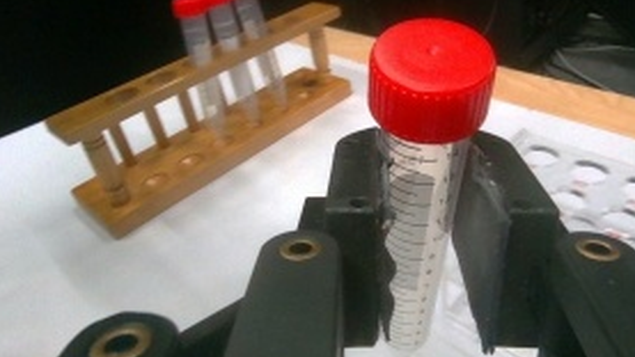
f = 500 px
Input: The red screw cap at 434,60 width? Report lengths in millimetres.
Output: To grasp the red screw cap at 434,60, the gripper must open about 16 millimeters.
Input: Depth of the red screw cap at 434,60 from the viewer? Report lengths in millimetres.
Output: From the lens, the red screw cap at 434,60 is about 67 millimeters away.
